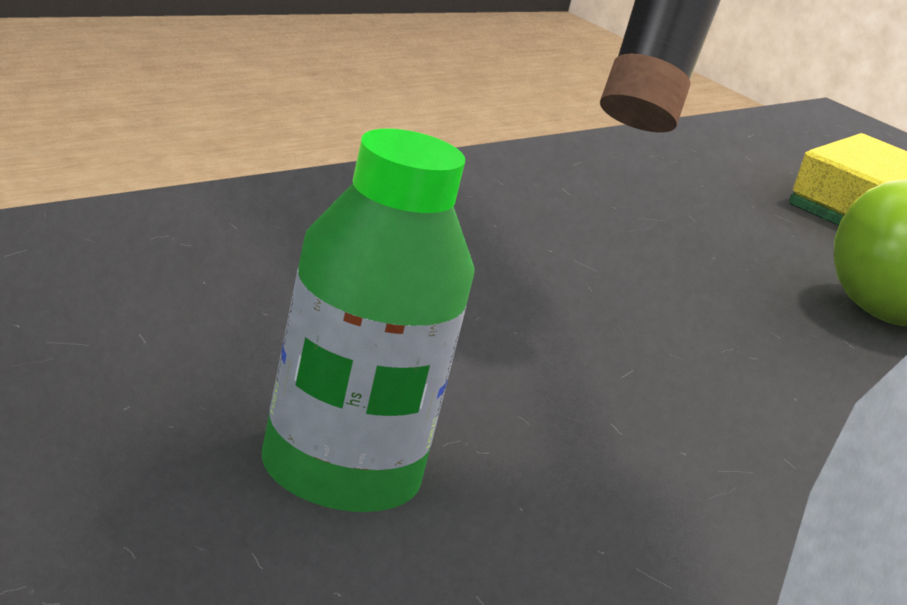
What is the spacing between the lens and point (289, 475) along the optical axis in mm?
456

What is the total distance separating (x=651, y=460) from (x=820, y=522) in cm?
31.5

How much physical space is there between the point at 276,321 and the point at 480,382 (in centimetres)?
7.7

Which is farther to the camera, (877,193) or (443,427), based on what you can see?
(877,193)

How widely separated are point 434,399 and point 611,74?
175 mm

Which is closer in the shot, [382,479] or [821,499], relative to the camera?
[821,499]

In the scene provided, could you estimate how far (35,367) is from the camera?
0.49 m

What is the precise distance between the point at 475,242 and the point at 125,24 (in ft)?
8.79

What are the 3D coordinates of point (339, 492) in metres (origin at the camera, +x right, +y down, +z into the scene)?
(-0.034, 0.056, 0.453)

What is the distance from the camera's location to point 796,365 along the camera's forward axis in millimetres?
624

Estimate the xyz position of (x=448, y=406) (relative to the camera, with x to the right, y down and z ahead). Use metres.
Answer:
(-0.002, 0.036, 0.527)

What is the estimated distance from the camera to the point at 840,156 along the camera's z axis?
80.0 cm

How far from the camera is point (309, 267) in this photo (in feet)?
1.43

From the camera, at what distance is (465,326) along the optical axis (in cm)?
58.7

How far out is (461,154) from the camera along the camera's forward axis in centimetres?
43.8

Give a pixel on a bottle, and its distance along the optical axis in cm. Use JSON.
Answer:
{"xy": [372, 329], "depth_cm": 43.0}

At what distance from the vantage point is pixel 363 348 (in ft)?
1.42

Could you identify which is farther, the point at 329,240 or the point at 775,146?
the point at 775,146
